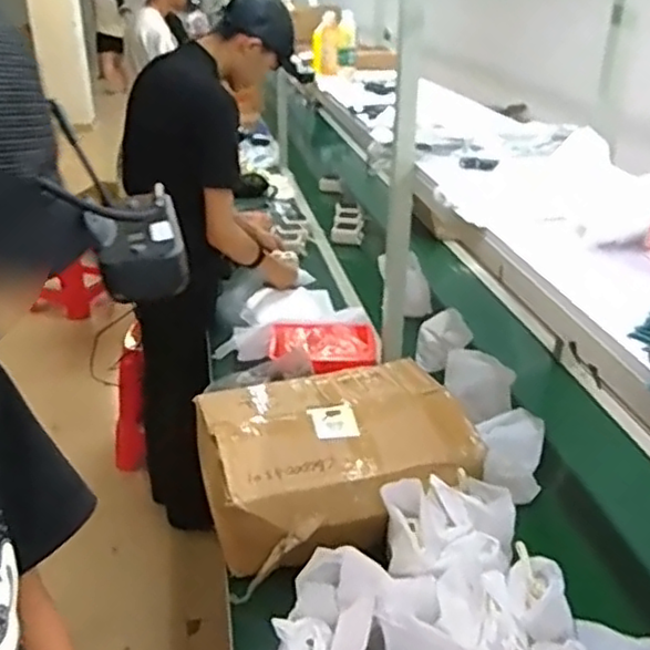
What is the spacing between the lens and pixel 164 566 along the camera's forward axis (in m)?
2.05

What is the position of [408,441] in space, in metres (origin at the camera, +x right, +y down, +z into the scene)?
(0.133, 0.187, 1.151)

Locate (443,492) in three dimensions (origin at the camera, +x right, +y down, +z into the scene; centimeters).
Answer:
(18.0, 25.3, 108.7)

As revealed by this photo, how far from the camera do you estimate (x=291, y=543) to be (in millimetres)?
1048

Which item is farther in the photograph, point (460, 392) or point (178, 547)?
point (178, 547)

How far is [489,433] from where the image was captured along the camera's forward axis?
122.1cm

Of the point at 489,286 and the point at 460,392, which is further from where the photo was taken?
the point at 489,286

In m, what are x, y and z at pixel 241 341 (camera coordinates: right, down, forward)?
(-0.193, 0.039, 1.669)

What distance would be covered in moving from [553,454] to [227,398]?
75.8 cm

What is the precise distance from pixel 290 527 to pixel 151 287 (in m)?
0.72

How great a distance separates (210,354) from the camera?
168.2cm

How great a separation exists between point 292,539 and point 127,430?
54.76 inches

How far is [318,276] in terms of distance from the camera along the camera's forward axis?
80.92 inches

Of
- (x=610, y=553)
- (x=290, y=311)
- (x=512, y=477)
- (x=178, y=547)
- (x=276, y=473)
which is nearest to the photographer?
(x=276, y=473)

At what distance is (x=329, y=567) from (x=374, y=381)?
39.5 cm

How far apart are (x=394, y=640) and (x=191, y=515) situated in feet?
4.40

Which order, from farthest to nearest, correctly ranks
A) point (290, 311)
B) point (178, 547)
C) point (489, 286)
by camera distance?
point (489, 286) → point (178, 547) → point (290, 311)

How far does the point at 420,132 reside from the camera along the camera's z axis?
4.852 feet

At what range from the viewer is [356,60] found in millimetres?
2277

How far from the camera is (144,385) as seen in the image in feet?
7.47

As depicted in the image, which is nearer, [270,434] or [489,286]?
[270,434]

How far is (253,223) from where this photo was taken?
7.358 ft

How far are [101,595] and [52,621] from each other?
1.42m
